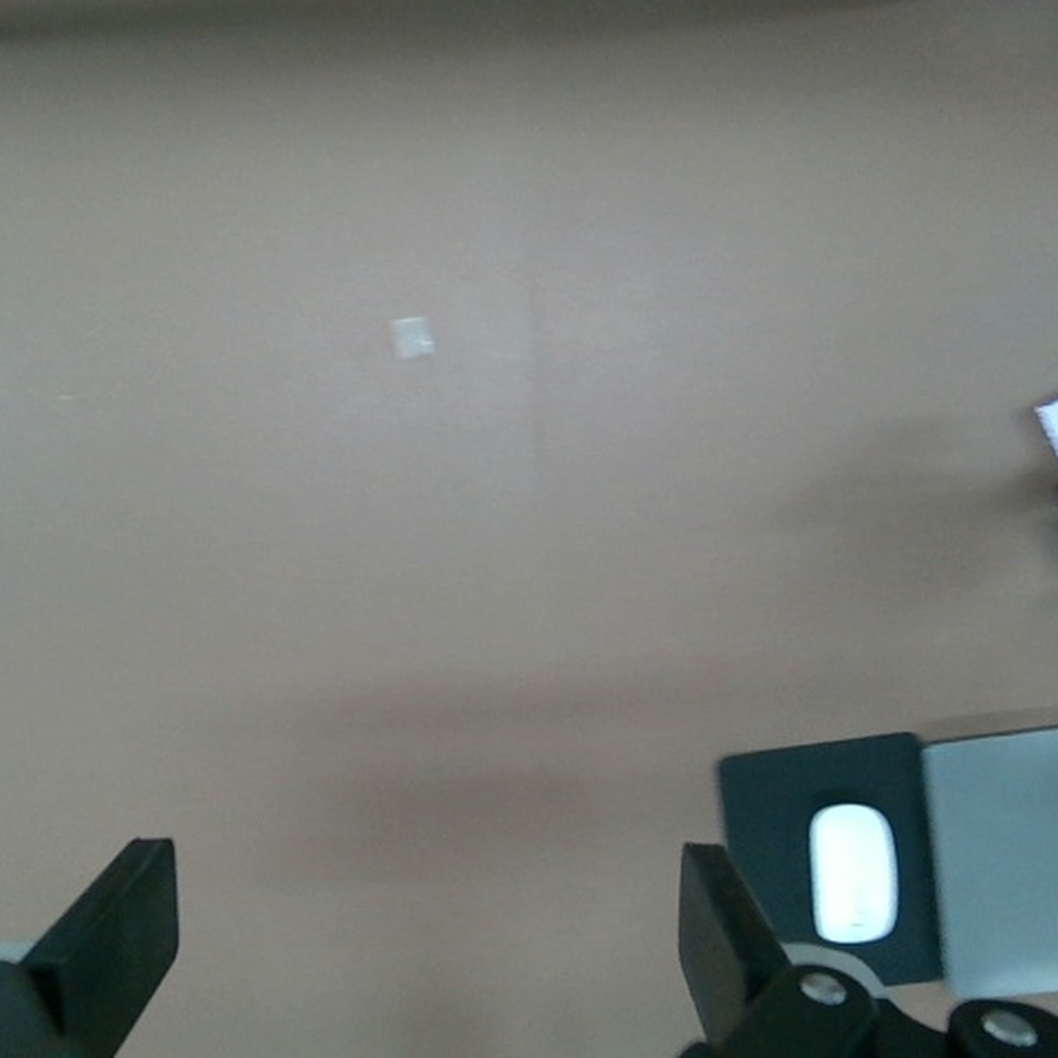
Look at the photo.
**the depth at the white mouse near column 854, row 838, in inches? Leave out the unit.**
26.4

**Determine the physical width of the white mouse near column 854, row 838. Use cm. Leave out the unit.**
6.6

